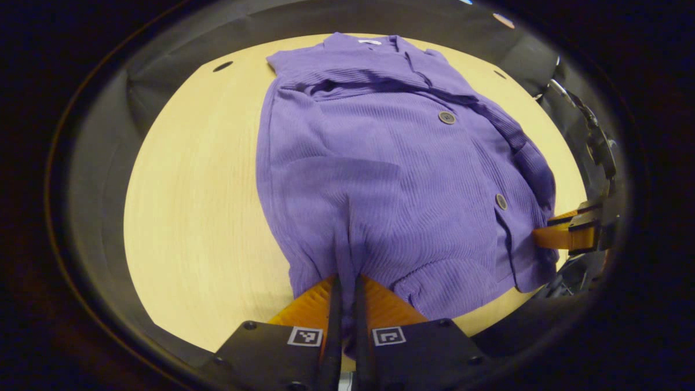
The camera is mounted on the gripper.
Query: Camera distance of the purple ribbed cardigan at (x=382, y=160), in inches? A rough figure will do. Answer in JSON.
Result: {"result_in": 7}
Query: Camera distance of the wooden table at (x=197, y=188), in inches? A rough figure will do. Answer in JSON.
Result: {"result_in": 6}
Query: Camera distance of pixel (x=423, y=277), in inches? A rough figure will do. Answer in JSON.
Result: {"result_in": 5}
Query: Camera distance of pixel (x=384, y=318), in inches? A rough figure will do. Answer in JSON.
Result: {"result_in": 3}
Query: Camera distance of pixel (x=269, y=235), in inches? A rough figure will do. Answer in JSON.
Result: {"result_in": 6}
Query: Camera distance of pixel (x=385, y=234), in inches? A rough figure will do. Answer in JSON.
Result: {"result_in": 6}
